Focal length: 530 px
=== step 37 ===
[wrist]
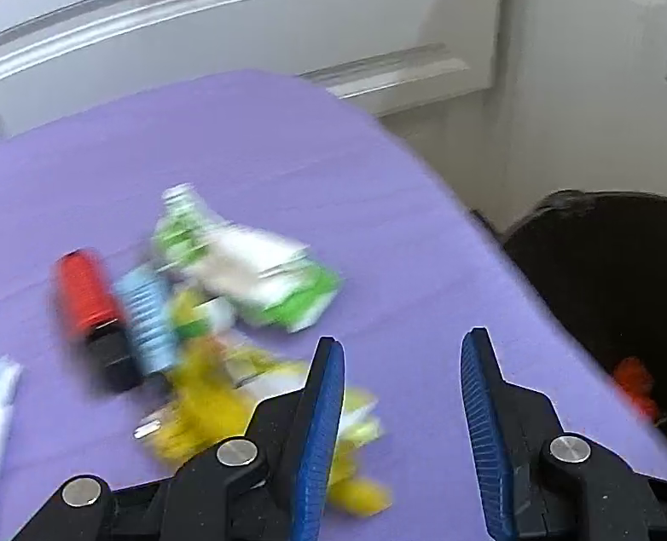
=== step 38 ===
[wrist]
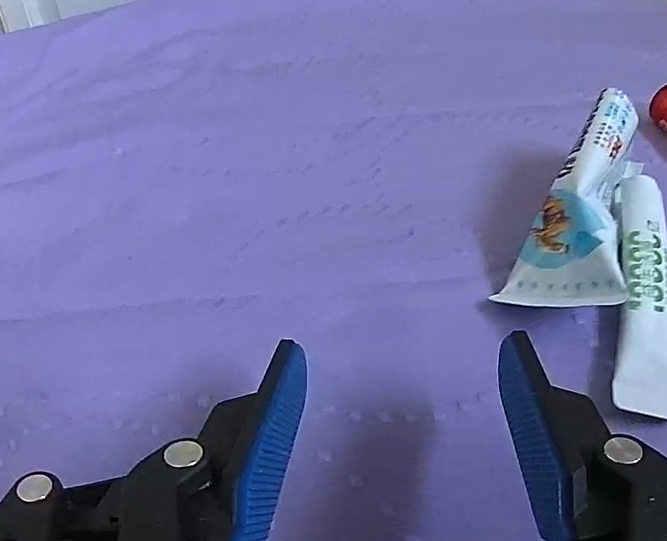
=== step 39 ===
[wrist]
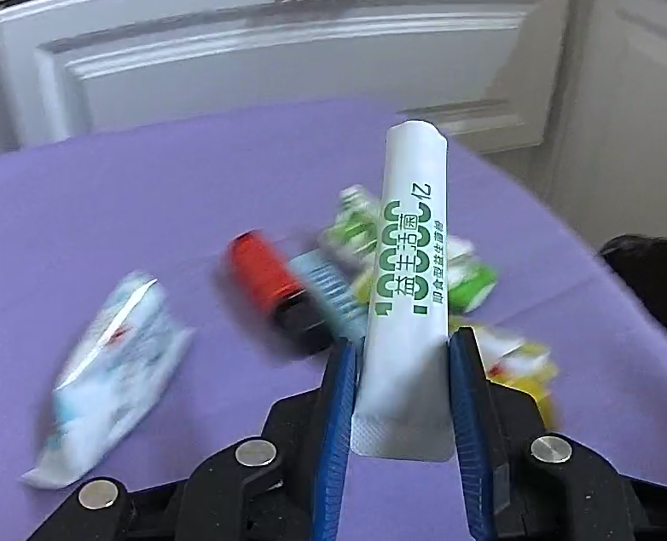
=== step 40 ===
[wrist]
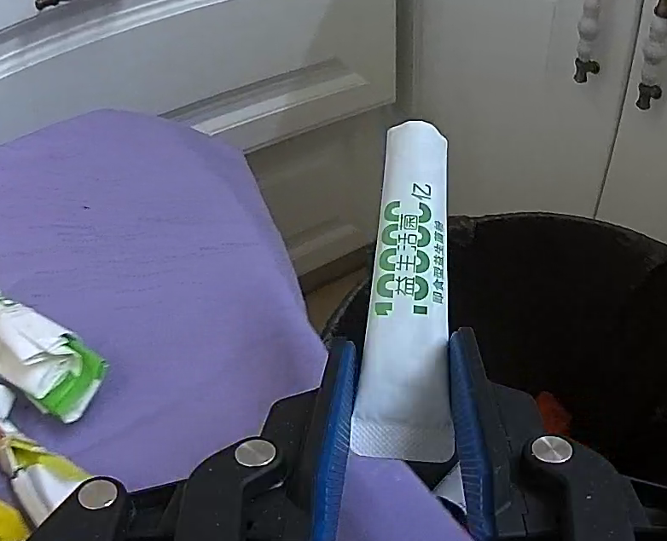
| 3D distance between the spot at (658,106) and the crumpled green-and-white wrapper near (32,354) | 51.2 cm. |
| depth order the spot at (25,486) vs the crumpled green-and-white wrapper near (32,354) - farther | The crumpled green-and-white wrapper near (32,354). |
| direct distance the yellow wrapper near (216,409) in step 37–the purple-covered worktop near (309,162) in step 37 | 16.4 cm. |
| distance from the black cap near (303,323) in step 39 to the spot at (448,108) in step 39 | 58.2 cm. |
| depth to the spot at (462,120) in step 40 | 68.3 cm. |
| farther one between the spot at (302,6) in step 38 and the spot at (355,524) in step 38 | The spot at (302,6) in step 38. |
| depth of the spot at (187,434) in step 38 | 14.1 cm. |
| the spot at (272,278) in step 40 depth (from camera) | 21.4 cm. |
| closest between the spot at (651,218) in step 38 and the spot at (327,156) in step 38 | The spot at (651,218) in step 38. |
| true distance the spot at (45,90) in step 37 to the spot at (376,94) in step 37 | 43.5 cm. |
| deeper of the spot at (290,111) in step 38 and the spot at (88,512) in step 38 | The spot at (290,111) in step 38. |
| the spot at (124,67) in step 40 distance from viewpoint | 52.0 cm. |
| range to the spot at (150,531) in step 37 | 7.0 cm. |
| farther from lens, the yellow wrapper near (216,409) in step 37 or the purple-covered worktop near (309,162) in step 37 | The purple-covered worktop. |
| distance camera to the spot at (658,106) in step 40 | 40.6 cm. |
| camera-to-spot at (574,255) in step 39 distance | 27.1 cm. |
